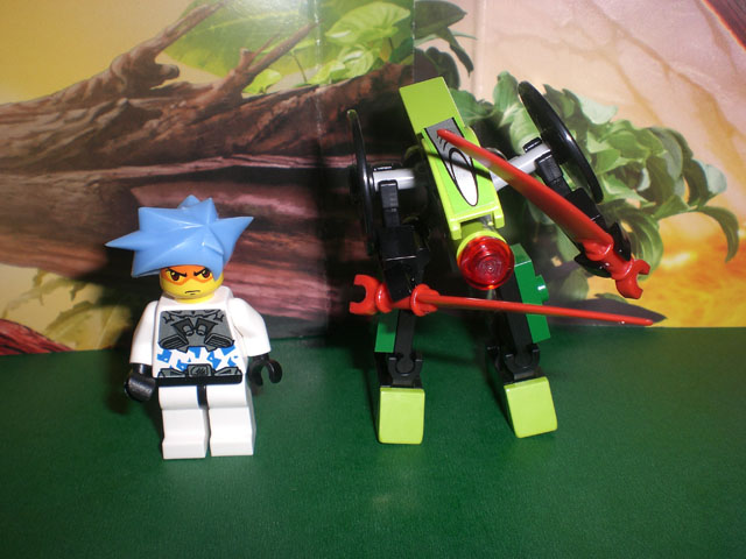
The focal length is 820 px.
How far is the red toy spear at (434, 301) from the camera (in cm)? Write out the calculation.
Edges: (348, 307), (652, 320)
Physical span ≈ 5.0 cm
Span in pixels = √((652 − 348)² + (320 − 307)²) = 304 px
Depth = focal length × physical span ÷ span in pixels = 820 × 5.0 ÷ 304 = 13.5 cm
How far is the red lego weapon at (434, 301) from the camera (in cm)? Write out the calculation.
Edges: (348, 307), (652, 320)
Physical span ≈ 5.0 cm
Span in pixels = √((652 − 348)² + (320 − 307)²) = 304 px
Depth = focal length × physical span ÷ span in pixels = 820 × 5.0 ÷ 304 = 13.5 cm
